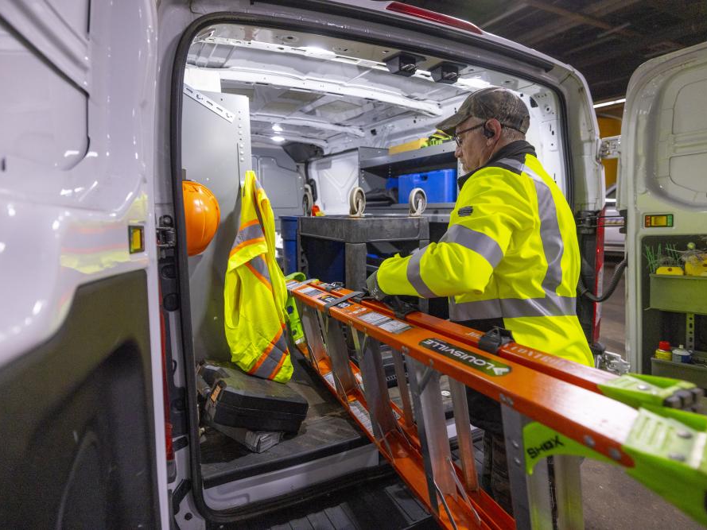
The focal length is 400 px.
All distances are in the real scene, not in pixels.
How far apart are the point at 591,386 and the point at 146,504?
3.63ft

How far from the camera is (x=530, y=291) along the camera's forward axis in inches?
63.3

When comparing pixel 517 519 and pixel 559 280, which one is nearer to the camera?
pixel 517 519

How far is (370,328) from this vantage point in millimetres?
1720

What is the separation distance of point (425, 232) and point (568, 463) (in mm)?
2377

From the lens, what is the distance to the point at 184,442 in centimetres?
167

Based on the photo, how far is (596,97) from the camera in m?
8.04

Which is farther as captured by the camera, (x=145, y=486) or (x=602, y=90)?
(x=602, y=90)

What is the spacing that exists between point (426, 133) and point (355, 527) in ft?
15.5

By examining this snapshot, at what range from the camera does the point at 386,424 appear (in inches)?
82.2

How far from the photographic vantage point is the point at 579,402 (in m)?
0.94

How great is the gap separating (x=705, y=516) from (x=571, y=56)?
6958 millimetres

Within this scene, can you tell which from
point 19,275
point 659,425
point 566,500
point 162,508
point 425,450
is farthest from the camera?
point 425,450

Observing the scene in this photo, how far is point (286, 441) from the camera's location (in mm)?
2220

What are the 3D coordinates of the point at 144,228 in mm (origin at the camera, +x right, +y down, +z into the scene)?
(-480, -84, 941)

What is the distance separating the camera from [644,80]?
9.38 ft

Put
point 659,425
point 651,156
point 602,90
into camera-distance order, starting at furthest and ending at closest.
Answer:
point 602,90, point 651,156, point 659,425

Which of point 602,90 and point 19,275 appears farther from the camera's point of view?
point 602,90

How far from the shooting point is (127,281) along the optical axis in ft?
2.73

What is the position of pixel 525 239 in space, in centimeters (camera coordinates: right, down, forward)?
(69, -10, 157)

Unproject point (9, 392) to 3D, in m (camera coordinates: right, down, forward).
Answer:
(-0.41, 0.15, 0.50)

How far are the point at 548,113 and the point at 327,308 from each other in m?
1.96

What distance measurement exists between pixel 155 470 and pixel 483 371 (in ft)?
2.90
